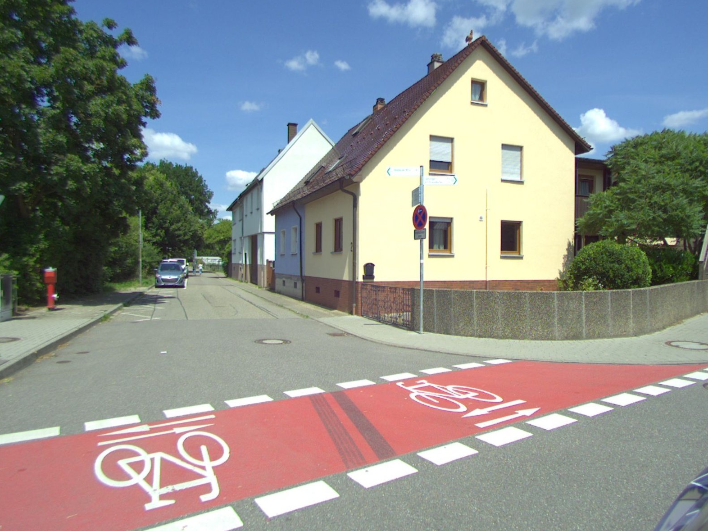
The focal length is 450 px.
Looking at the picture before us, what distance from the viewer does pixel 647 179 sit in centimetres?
1327

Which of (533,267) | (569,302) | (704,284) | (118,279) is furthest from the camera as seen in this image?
(118,279)

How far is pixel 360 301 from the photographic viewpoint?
1432 cm

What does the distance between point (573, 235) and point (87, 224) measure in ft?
58.6

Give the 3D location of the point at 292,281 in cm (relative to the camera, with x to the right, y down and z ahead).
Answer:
(-302, 74, 2198)

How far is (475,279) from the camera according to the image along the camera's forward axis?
15.9 metres

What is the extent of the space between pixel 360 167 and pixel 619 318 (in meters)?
8.14

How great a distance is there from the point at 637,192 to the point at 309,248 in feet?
39.5

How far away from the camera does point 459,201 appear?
1561 centimetres

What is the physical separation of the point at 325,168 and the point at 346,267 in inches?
261

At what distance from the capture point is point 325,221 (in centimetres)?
1740

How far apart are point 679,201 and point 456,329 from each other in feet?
25.4

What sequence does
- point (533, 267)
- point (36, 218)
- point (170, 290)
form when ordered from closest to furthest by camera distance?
1. point (36, 218)
2. point (533, 267)
3. point (170, 290)

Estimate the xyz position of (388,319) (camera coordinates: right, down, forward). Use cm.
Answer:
(95, 148, 1270)

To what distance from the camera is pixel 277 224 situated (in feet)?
81.4

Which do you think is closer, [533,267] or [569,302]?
[569,302]

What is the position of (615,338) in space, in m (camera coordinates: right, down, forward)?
(5.14, 1.37, 8.91)

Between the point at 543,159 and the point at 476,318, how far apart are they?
10.0m

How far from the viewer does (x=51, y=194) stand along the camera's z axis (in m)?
15.6

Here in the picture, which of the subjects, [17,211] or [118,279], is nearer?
[17,211]

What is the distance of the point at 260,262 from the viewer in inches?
1178

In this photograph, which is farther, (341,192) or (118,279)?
(118,279)

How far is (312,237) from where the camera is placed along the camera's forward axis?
1898 centimetres
